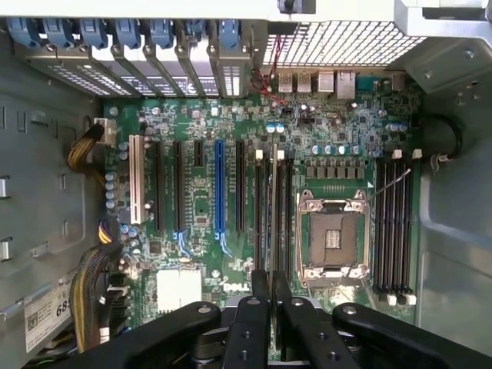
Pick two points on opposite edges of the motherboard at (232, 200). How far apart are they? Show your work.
Actual size ≈ 31.7 cm
Edges: (106, 203), (418, 198)
Size in the image = √((418 - 106)² + (203 - 198)²) = 312 px
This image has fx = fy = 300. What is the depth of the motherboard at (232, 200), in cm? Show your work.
Distance = focal length · actual size / size in the image = 300 · 31.7 / 312 = 30.5 cm
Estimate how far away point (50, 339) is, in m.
0.233
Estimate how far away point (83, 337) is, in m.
0.232
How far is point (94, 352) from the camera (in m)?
0.076
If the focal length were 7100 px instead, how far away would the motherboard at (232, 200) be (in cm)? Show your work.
Distance = focal length · actual size / size in the image = 7100 · 31.7 / 312 = 721.4 cm
